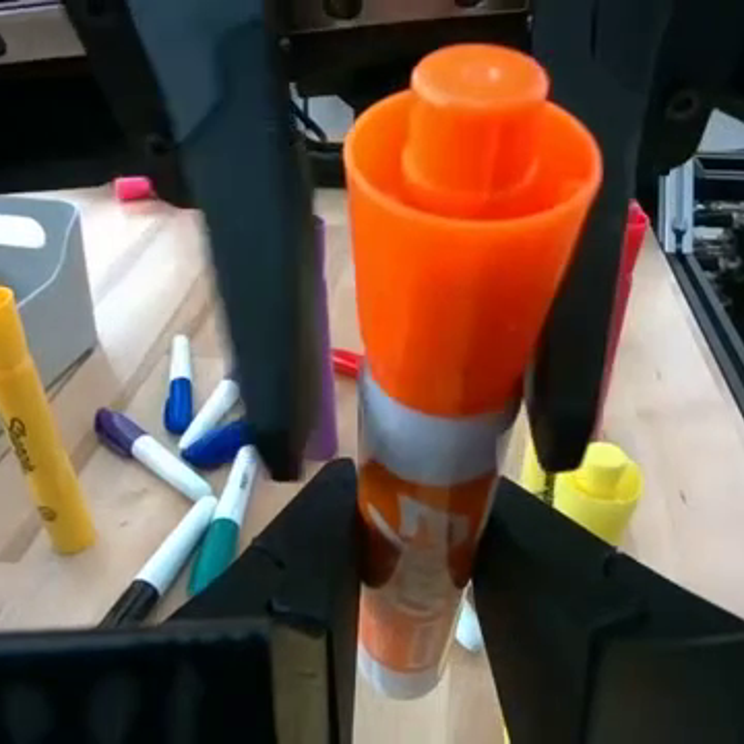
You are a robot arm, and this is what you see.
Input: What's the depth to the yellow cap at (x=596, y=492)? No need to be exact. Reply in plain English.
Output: 14 cm from the camera.
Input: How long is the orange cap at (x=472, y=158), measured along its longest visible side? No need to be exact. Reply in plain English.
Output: Roughly 3 cm at its longest.
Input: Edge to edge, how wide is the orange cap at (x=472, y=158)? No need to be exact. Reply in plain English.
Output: Maybe 2 cm.
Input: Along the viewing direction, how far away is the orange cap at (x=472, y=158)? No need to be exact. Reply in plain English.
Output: 5 cm.
